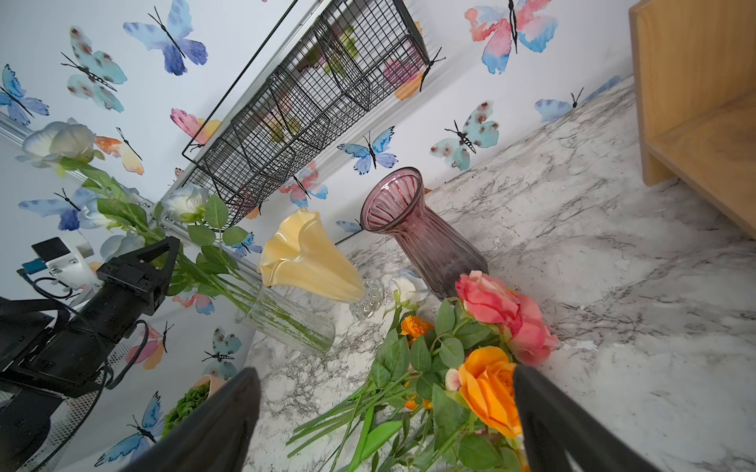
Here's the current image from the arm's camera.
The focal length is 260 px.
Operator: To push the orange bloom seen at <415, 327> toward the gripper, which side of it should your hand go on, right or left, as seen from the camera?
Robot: right
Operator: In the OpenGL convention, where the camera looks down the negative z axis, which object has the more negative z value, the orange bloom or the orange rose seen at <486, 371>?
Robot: the orange bloom
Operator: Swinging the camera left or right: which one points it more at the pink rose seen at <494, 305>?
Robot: right
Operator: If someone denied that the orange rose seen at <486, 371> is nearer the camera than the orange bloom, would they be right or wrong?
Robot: wrong
